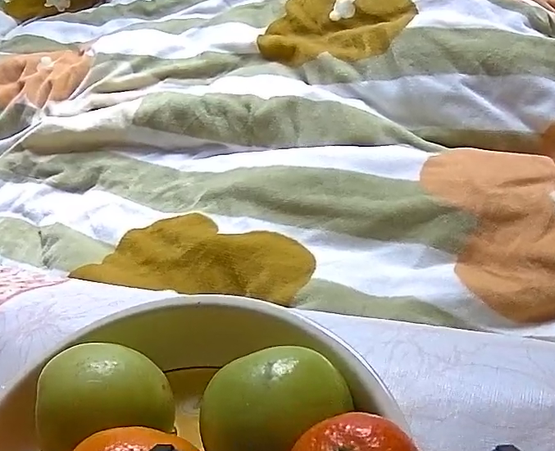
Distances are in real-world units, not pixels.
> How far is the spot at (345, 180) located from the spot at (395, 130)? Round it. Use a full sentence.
The direct distance between the spot at (345, 180) and the spot at (395, 130) works out to 11cm.
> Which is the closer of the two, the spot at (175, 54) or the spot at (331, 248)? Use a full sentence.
Of the two, the spot at (175, 54) and the spot at (331, 248), the one nearest the camera is the spot at (331, 248).
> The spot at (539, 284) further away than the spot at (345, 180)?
no
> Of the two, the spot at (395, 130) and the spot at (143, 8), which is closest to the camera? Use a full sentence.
Comparing the spot at (395, 130) and the spot at (143, 8), the smaller distance from the camera belongs to the spot at (395, 130).
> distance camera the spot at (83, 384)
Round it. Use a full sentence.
The photo places the spot at (83, 384) at a depth of 21cm.
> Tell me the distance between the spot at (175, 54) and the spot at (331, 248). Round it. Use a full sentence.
Measured in 3D, the distance from the spot at (175, 54) to the spot at (331, 248) is 54cm.
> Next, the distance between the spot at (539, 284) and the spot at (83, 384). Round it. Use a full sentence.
A straight line from the spot at (539, 284) to the spot at (83, 384) would be 38cm long.
